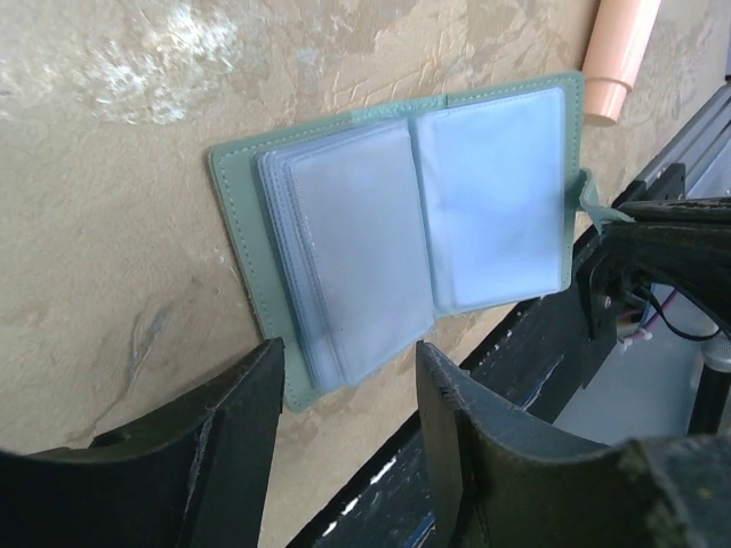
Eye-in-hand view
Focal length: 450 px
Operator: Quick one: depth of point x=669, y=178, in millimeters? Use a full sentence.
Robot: From the viewpoint of this photo, point x=669, y=178 is 399 millimetres away.
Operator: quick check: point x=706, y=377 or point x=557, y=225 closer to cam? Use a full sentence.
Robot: Between point x=706, y=377 and point x=557, y=225, the lens is nearest to point x=557, y=225.
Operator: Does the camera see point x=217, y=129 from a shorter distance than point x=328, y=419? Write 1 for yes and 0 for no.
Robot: 1
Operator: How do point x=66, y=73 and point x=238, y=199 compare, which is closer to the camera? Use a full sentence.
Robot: Comparing point x=66, y=73 with point x=238, y=199, the nearer to the camera is point x=66, y=73.
